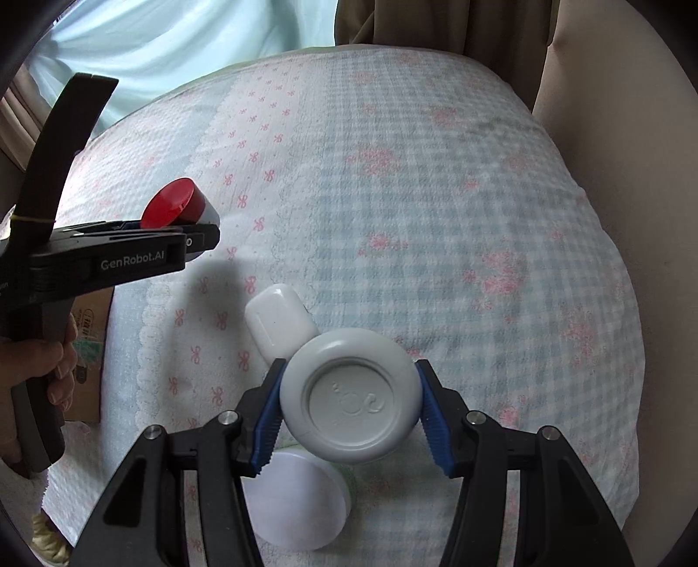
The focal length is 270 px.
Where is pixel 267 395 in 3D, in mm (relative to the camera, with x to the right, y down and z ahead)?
(-30, 35, 89)

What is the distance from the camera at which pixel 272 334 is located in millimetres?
176

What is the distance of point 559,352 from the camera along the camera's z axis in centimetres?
16.1

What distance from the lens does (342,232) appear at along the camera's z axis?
21.3 centimetres

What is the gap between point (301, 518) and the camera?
0.372ft

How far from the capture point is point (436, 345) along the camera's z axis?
17.7cm

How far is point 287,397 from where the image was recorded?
0.301ft

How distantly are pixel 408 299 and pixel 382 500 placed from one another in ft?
0.478

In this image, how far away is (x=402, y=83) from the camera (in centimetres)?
28.7

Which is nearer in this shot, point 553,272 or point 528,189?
point 553,272

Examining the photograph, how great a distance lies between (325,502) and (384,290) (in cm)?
14.8

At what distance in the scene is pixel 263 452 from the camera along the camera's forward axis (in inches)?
2.76

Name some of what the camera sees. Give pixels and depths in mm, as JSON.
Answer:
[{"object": "white capsule-shaped container", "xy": [279, 323], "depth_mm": 177}, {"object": "white-lidded green tub", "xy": [301, 502], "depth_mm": 118}, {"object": "grey-white jar", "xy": [351, 401], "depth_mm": 92}]

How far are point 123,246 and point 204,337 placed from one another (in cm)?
13.2

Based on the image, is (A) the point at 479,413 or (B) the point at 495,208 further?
(B) the point at 495,208

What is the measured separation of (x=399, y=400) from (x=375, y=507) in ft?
0.385

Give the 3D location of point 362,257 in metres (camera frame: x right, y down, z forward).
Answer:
(0.010, -0.032, 0.204)

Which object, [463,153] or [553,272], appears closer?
[553,272]
